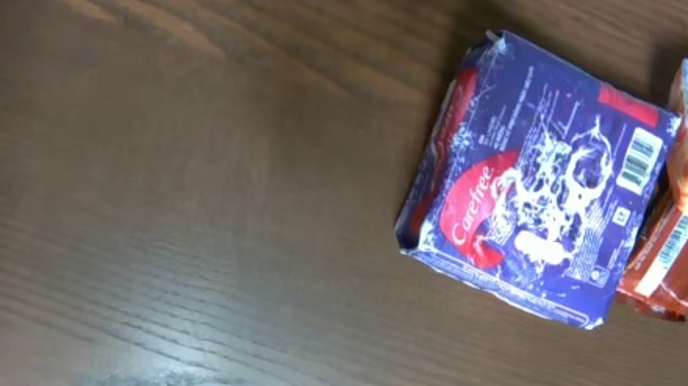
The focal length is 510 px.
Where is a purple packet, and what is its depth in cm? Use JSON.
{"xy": [526, 205], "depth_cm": 25.7}
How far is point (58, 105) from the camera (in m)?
0.282
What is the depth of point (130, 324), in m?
0.300
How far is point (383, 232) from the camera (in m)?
0.312
